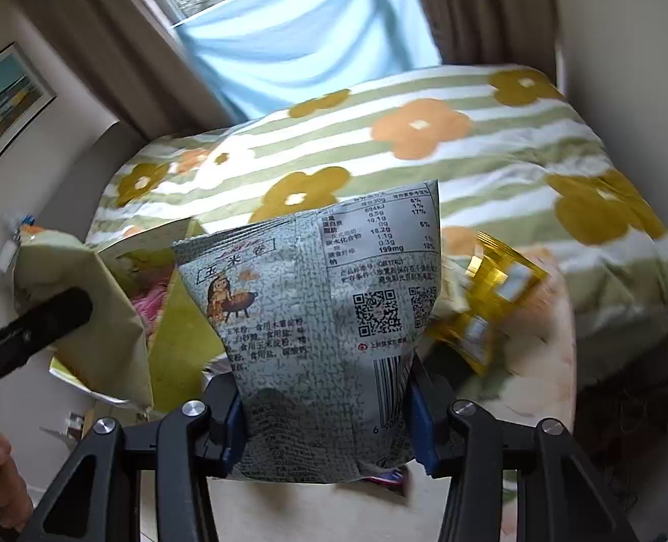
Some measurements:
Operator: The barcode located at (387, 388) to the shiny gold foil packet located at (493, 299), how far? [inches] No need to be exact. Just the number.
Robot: 8
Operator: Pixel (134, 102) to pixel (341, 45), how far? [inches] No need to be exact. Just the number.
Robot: 42
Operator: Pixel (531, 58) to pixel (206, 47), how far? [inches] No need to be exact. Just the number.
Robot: 56
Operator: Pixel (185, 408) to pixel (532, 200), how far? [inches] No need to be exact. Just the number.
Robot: 24
